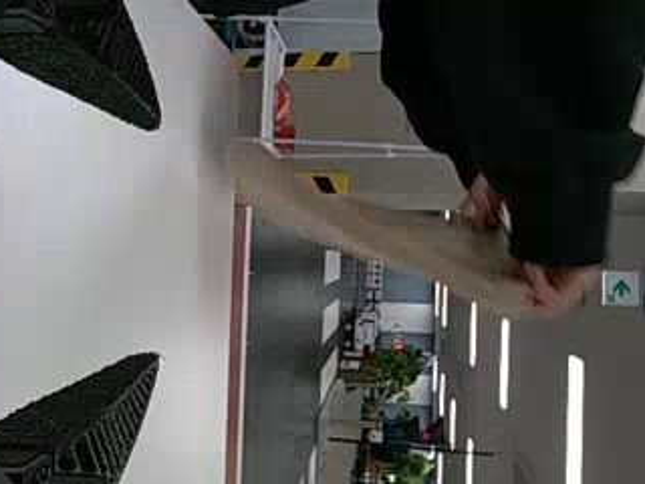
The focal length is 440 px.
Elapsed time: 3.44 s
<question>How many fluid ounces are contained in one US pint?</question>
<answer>One US pint contains 16 US fluid ounces.</answer>
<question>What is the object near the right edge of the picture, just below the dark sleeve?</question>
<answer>It is a green and white sign bearing an arrow.</answer>
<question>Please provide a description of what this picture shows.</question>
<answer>The picture, which is turned on its side, shows a person in dark clothing holding a beige, sheet-like item over a white surface, with two black gripper fingers at the left and a large indoor space with plants and ceiling lights behind.</answer>
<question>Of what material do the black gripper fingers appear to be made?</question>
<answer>They appear to be made of a textured plastic or rubber.</answer>
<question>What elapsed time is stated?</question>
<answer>3.44 seconds</answer>
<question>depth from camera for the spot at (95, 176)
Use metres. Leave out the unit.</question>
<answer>0.36</answer>
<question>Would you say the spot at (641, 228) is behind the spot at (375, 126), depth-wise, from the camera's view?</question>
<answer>yes</answer>
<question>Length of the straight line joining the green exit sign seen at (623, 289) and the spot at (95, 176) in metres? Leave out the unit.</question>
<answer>3.24</answer>
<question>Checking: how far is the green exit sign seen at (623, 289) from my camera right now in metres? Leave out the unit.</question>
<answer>2.76</answer>
